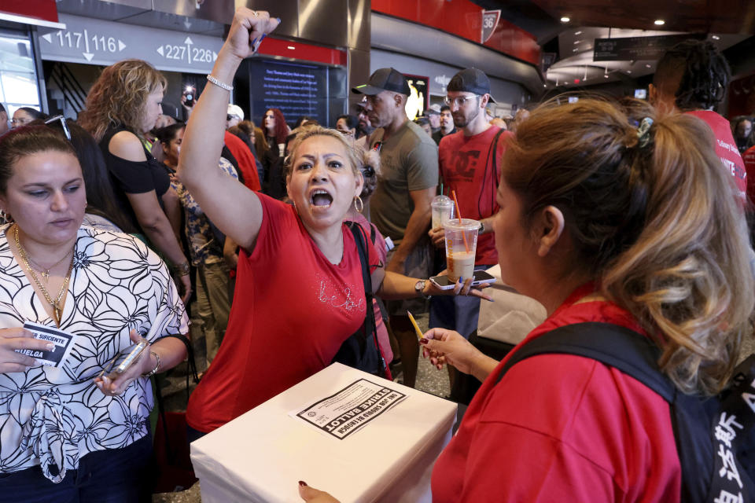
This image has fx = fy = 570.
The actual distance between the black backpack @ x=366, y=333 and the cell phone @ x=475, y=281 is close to 27 centimeters.
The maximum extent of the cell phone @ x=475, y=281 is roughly 14 centimeters.
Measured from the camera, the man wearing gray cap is 210 centimeters away.
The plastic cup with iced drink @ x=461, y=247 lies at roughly 130 centimeters from the camera.
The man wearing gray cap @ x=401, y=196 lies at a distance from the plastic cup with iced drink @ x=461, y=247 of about 83 centimeters.
